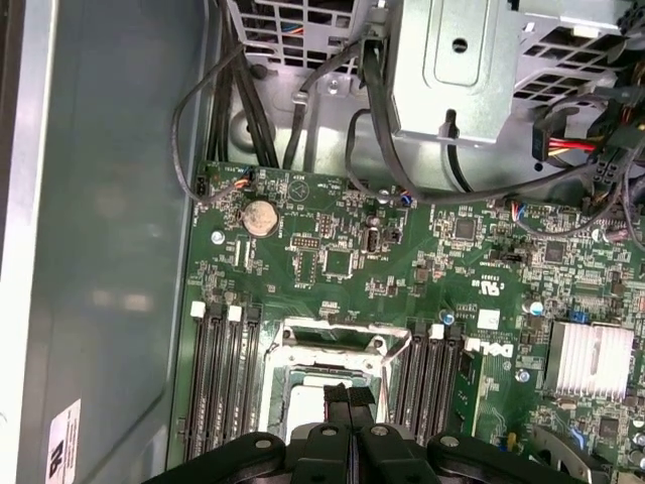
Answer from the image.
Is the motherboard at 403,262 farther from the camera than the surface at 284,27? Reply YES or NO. YES
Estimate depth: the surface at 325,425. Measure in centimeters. 11.3 cm
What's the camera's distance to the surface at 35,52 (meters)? 0.085 m
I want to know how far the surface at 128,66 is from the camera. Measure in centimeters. 14.1 cm
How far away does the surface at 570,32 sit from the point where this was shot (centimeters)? 16.8 cm
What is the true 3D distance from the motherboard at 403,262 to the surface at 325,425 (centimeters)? 14.2 cm
